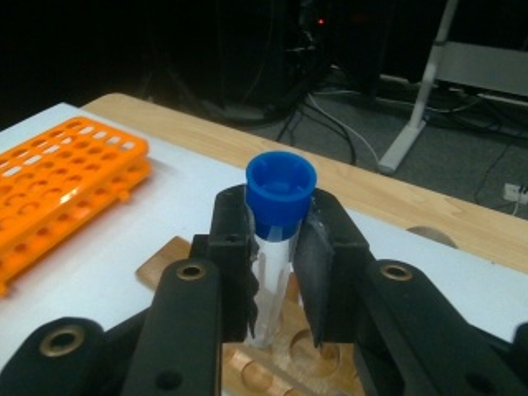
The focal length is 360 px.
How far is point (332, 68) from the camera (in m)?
2.089
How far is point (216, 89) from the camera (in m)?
1.574
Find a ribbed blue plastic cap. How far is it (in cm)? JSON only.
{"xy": [282, 177], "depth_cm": 7.9}
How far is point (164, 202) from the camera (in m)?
0.377
